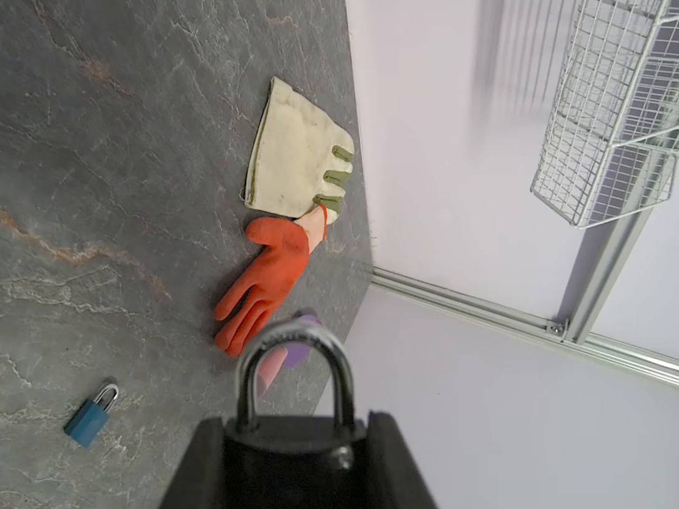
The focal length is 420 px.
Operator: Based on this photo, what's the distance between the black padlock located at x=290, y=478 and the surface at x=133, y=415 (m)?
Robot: It comes to 0.329 meters.
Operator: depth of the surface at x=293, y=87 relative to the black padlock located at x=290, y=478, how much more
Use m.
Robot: That's about 0.371 meters.
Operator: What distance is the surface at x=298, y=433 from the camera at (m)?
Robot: That's 0.093 meters.
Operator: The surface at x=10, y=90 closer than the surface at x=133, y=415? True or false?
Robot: true
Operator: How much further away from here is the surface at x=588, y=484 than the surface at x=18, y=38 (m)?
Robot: The surface at x=588, y=484 is 0.583 meters farther back.
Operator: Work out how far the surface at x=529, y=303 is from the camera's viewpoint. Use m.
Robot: It's about 0.894 meters away.
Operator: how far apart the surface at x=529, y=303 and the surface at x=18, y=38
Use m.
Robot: Straight line: 0.901 meters.
